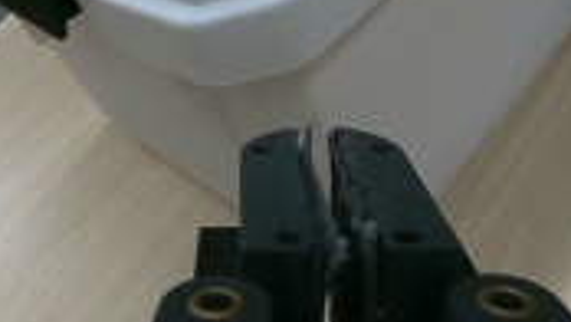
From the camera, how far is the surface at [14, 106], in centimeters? 36.0 cm.
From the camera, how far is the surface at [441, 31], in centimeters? 19.7 cm.
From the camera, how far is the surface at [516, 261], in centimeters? 23.9 cm.
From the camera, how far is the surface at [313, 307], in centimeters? 8.0 cm.
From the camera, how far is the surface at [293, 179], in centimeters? 9.5 cm.
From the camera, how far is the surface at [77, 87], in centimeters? 35.7 cm.
